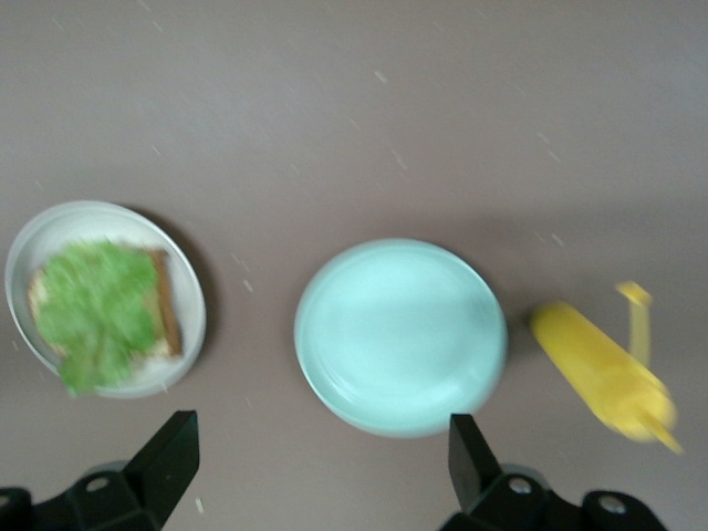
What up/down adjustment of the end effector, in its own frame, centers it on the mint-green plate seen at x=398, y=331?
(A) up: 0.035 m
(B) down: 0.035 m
(B)
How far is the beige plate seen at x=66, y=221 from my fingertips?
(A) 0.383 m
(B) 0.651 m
(A)
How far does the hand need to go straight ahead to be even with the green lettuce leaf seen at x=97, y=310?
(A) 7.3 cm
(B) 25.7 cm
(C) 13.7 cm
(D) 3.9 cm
(B)
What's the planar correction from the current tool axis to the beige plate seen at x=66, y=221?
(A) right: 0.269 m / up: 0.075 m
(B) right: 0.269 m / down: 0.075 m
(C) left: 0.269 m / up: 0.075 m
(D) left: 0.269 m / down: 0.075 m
(C)
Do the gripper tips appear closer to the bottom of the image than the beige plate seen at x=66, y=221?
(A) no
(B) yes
(B)
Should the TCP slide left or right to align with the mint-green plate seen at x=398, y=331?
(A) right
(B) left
(A)
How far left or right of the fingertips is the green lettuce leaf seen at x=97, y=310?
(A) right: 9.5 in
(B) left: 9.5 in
(B)
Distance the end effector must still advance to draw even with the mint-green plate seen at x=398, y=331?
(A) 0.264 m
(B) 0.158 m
(A)
